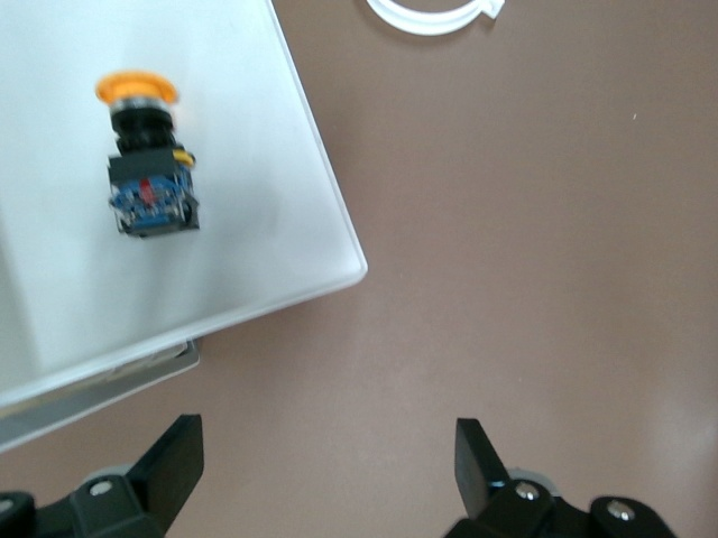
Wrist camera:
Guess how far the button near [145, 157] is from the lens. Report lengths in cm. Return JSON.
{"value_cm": 21.8}
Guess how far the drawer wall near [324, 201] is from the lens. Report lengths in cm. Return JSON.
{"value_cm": 25.3}
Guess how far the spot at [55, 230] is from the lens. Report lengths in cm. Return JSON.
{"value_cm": 24.3}
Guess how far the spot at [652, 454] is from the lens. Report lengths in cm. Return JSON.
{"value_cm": 45.8}
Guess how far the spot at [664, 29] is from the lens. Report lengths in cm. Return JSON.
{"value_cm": 50.2}
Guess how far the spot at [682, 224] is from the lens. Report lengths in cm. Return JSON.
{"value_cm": 48.2}
